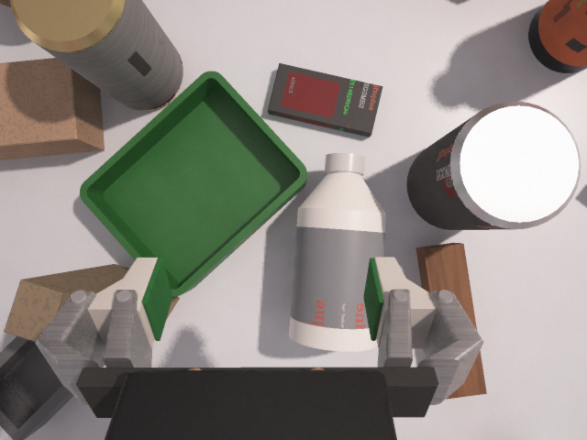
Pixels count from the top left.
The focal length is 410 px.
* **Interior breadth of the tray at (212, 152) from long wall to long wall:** 0.10 m
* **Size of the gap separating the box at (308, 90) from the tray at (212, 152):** 0.01 m
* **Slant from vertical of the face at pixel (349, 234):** 83 deg
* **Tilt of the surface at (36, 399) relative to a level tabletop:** 0 deg
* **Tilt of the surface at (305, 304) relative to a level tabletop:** 43 deg
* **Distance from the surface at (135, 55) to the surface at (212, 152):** 0.10 m
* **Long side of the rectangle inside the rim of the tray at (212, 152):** 0.13 m
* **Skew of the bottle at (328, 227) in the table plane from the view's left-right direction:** 86 deg
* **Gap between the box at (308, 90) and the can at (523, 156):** 0.04 m
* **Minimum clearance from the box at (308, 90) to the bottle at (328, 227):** 0.03 m
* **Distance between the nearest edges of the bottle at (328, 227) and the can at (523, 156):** 0.03 m
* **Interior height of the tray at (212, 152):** 0.03 m
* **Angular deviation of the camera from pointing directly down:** 2 deg
